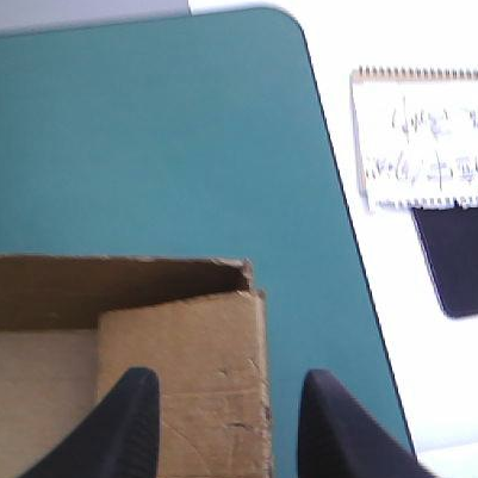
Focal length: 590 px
<question>Estimate how much forward motion is left before the fingertips come level with the white notepad.</question>
<answer>366 mm</answer>
<question>how far left-right is the white notepad relative to the hand</question>
<answer>177 mm right</answer>
